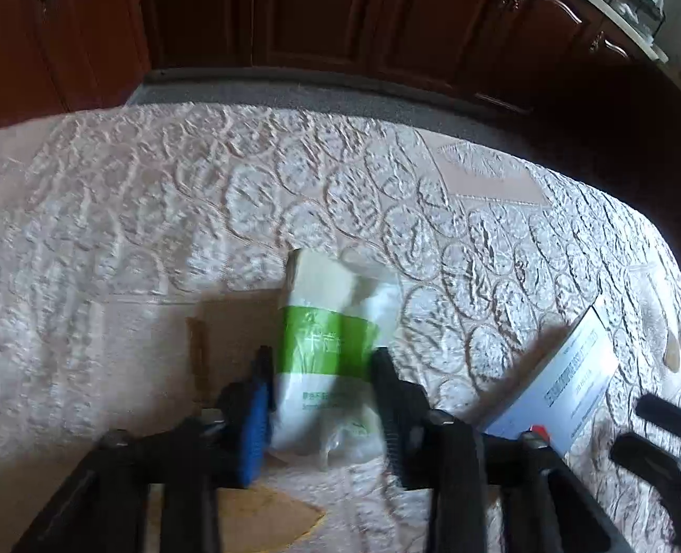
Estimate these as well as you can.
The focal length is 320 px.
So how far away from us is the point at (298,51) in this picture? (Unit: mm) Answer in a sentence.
That's 916 mm.
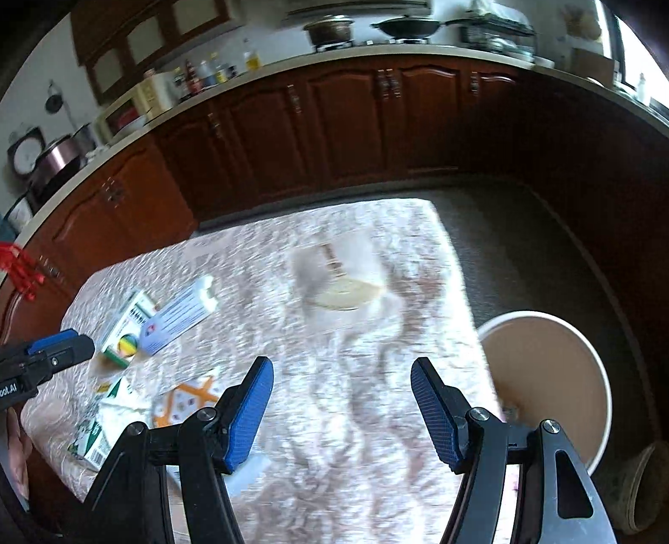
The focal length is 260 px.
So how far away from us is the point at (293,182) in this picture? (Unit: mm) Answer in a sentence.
That's 1322 mm.
